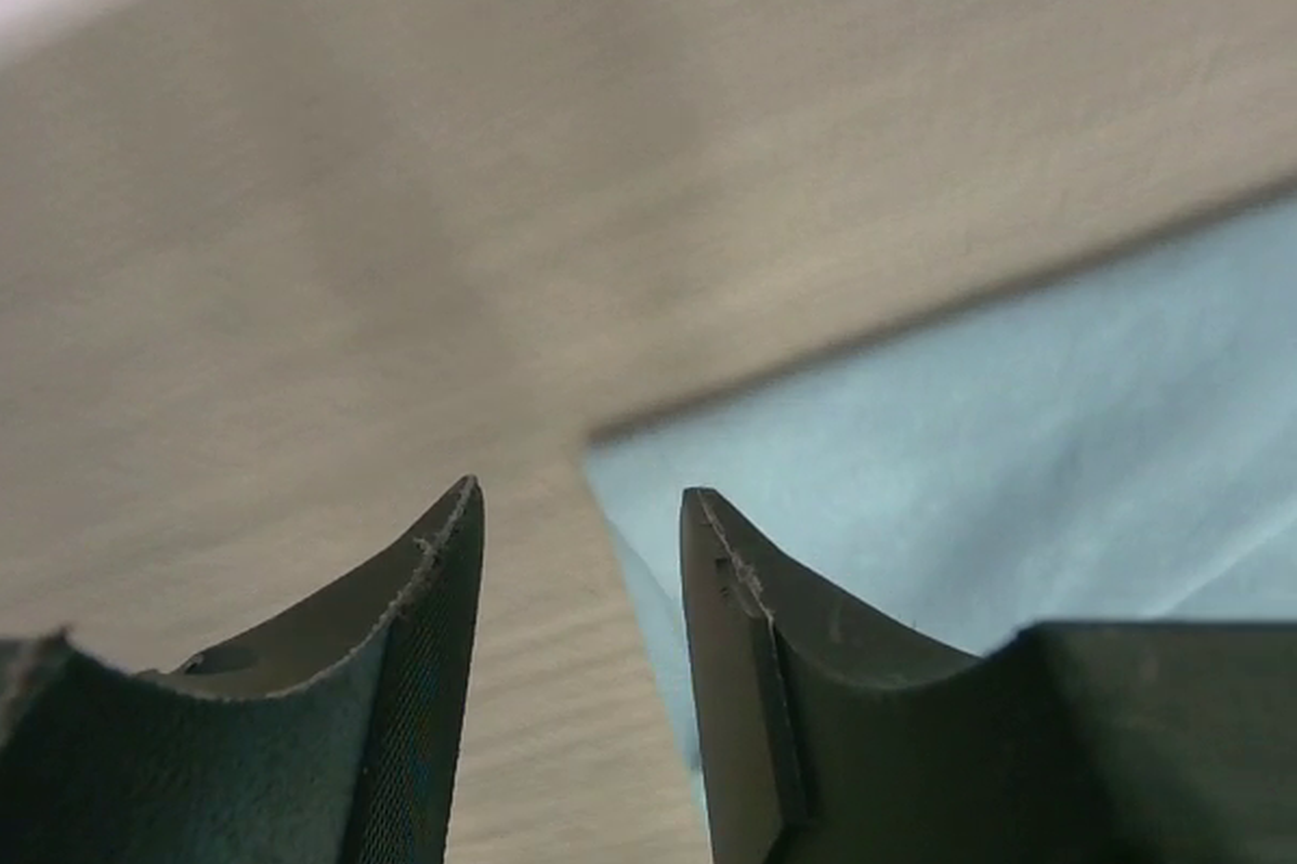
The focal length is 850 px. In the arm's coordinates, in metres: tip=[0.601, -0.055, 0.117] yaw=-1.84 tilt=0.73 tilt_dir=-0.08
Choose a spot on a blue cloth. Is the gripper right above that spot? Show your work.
Blue cloth: pixel (1072, 449)
Where the gripper would land: (644, 398)
Gap right in the image: about 0.116 m
Gap up in the image: about -0.011 m
Image right, in the arm's axes = (cos(yaw), sin(yaw)) = (cos(-1.84), sin(-1.84)) = (-0.266, -0.964)
Image up, in the arm's axes = (-sin(yaw), cos(yaw)) = (0.964, -0.266)
Move = gap right * image right + gap up * image up = 0.116 * (-0.266, -0.964) + (-0.011) * (0.964, -0.266) = (-0.041, -0.109) m
New position = tip + move = (0.601, -0.055) + (-0.041, -0.109) = (0.560, -0.164) m
Distance to move = sqrt((-0.041)^2 + (-0.109)^2) = 0.116 m
Lined up (within 0.02 m)? 0.116 >= 0.02, so no
